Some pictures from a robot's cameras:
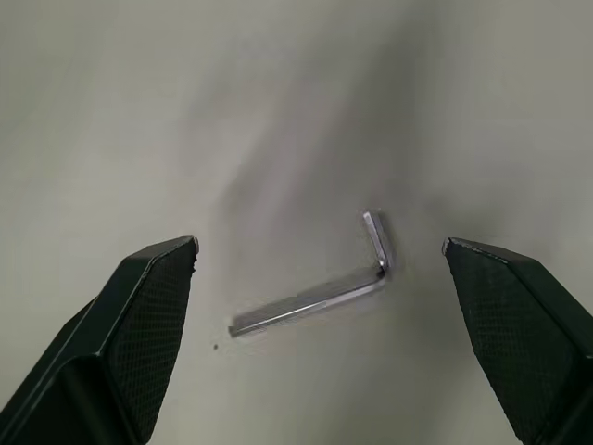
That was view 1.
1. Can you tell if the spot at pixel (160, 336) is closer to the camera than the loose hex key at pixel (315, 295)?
Yes.
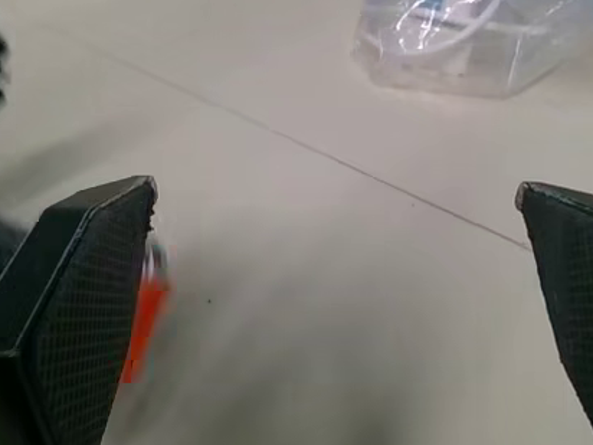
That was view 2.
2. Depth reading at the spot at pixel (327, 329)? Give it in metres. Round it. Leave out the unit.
0.24
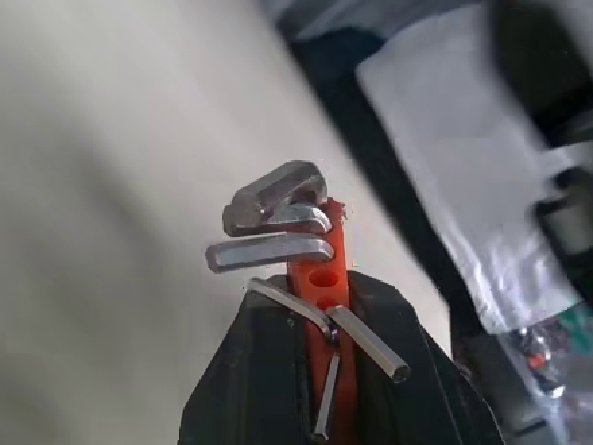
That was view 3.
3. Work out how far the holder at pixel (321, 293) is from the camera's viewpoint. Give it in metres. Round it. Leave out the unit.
0.08
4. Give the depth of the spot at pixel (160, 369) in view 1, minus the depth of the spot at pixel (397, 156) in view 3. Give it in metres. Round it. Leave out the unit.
-0.55
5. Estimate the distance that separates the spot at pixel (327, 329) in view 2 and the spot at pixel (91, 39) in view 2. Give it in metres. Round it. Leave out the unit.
0.31
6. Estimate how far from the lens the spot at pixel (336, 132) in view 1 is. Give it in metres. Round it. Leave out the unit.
0.15
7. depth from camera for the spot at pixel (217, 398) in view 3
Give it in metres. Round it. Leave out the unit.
0.06
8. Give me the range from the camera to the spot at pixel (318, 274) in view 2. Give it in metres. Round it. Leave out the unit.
0.26
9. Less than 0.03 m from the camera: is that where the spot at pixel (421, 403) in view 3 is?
No.
